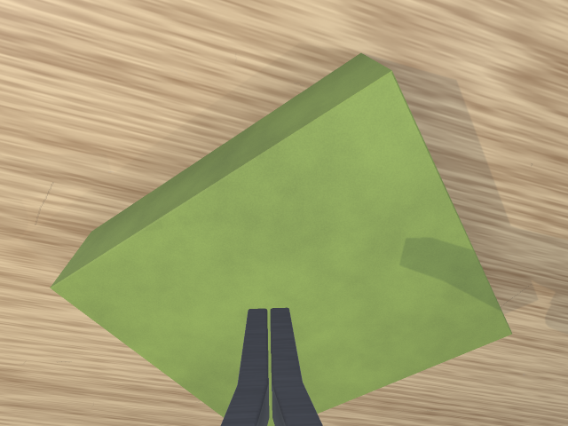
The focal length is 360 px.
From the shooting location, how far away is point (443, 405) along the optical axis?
411mm

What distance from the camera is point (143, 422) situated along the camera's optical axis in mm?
400

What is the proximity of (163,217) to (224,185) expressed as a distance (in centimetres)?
3.9

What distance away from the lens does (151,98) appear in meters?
0.227

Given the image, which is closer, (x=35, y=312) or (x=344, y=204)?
(x=344, y=204)

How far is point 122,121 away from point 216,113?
0.200 ft

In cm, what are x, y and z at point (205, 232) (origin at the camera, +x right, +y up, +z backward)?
(-4.4, -1.1, -20.4)

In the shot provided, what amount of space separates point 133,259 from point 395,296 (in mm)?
163

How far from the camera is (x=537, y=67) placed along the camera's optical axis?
22.8cm

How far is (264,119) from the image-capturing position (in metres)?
0.229

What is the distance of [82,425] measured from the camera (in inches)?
15.69

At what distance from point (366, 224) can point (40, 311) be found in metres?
0.287

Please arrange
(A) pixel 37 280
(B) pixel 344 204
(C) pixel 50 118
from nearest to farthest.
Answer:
(B) pixel 344 204, (C) pixel 50 118, (A) pixel 37 280

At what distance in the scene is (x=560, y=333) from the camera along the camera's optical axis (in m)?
0.358

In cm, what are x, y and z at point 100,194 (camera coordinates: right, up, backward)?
(-13.0, 1.3, -25.8)

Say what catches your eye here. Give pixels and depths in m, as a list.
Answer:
- box (302,241): 0.210 m

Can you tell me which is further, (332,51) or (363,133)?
(332,51)

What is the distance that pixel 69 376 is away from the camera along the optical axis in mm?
356
